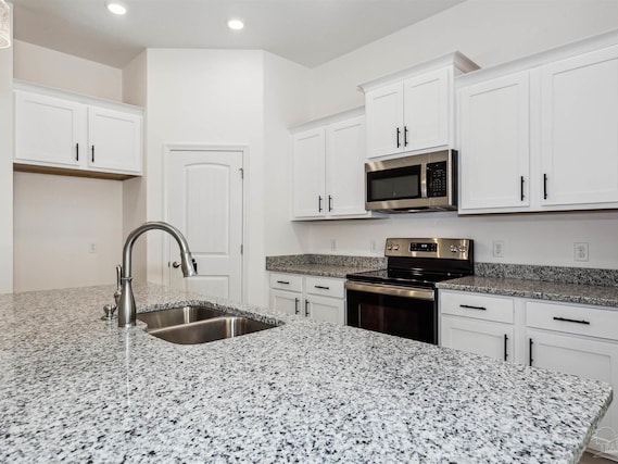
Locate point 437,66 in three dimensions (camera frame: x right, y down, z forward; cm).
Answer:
(89, -114, 271)

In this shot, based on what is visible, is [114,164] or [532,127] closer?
[532,127]

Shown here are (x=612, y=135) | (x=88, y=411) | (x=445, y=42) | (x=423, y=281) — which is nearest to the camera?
(x=88, y=411)

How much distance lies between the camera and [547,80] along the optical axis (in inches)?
90.2

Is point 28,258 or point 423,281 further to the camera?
point 28,258

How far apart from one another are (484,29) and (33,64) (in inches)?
156

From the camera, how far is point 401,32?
3436mm

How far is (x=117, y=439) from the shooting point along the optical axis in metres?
0.60

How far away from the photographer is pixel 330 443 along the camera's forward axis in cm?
59

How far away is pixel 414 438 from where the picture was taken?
1.98ft

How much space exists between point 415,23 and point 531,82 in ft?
4.49

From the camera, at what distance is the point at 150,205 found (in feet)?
12.0

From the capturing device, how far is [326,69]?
410cm

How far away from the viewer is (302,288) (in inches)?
136

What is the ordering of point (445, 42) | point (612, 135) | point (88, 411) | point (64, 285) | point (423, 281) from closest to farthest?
point (88, 411)
point (612, 135)
point (423, 281)
point (445, 42)
point (64, 285)

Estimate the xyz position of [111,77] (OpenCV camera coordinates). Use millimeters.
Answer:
(-2103, -1641, 4129)

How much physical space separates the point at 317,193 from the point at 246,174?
72 cm

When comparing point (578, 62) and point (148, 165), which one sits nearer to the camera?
point (578, 62)

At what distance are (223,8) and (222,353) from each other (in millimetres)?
2915

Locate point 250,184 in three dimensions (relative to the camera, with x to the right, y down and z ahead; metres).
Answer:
(-0.56, -0.46, 3.74)

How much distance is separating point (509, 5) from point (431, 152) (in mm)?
1196

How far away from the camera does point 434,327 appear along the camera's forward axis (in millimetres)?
2485

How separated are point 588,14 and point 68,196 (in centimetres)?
449
